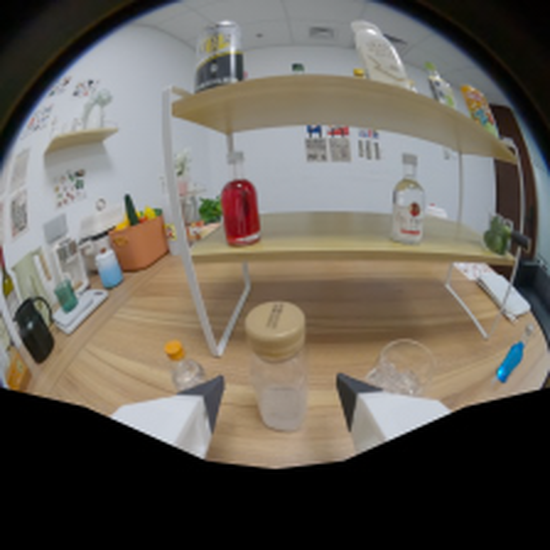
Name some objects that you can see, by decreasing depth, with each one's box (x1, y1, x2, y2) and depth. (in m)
- orange basket: [108, 216, 169, 273], 0.571 m
- blue plastic bottle: [96, 248, 123, 290], 0.486 m
- red liquid bottle: [221, 152, 260, 246], 0.200 m
- clear glass bowl: [366, 339, 437, 398], 0.186 m
- small bottle with orange cap: [165, 341, 206, 390], 0.184 m
- clear liquor bottle: [393, 152, 425, 246], 0.175 m
- clear jar with tan lid: [246, 302, 307, 432], 0.125 m

